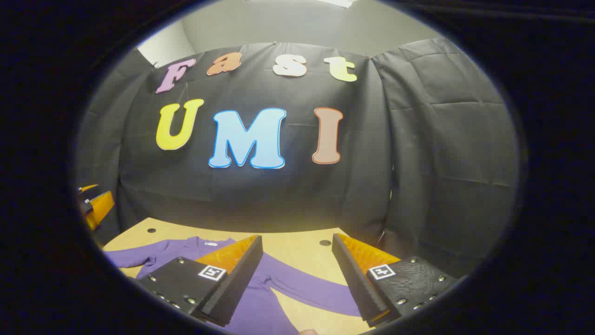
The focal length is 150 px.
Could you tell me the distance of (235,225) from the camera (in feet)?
1.801

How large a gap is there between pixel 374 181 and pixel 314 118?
0.368m

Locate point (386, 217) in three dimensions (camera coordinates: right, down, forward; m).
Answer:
(0.393, 0.227, 0.546)

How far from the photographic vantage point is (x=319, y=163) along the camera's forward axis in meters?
0.554

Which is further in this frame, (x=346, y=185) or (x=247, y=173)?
(x=346, y=185)

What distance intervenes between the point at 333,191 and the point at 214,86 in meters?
0.679

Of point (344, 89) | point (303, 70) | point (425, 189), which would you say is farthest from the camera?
point (344, 89)

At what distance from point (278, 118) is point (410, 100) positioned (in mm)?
539

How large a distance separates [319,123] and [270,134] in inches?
7.56

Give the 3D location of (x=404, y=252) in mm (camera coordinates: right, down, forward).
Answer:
(456, 395, 423)

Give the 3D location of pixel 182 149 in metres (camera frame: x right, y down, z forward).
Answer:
(-0.457, -0.101, 0.455)

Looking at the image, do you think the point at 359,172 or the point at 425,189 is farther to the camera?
the point at 359,172

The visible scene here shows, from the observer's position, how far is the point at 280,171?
533 millimetres

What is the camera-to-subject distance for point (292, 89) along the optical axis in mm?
477

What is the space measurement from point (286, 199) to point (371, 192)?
1.150 feet

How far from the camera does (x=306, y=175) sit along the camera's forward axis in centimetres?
55.5

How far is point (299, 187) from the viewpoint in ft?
1.835

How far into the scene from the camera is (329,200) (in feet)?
1.925

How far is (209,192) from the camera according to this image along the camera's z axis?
0.506m

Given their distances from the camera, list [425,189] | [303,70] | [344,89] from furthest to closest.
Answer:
[344,89], [303,70], [425,189]

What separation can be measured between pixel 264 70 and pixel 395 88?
0.551 m

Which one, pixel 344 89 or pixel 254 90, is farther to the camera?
pixel 344 89

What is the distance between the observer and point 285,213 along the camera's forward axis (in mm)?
569
